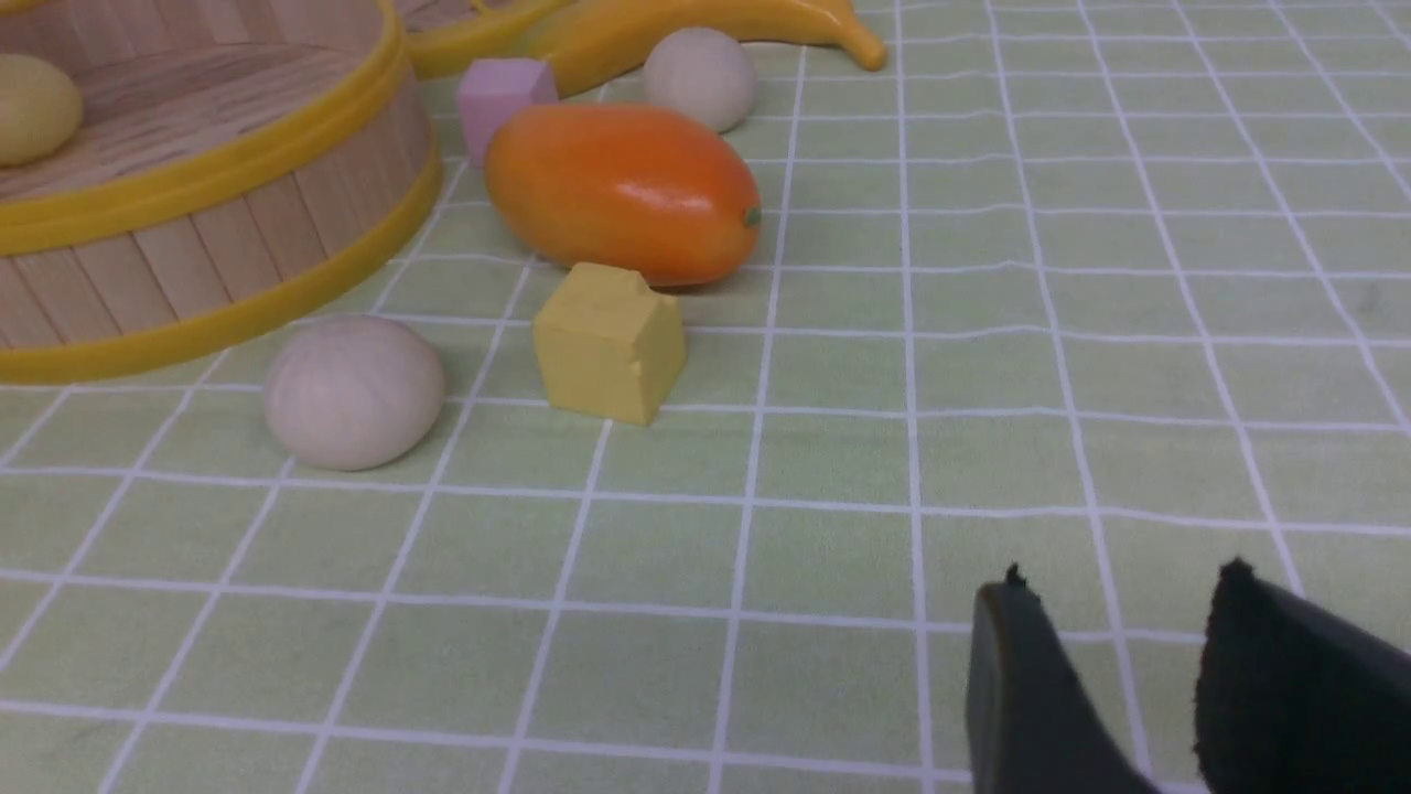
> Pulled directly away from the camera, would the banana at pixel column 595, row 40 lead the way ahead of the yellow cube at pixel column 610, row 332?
Yes.
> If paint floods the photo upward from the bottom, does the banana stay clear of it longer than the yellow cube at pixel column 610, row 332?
Yes.
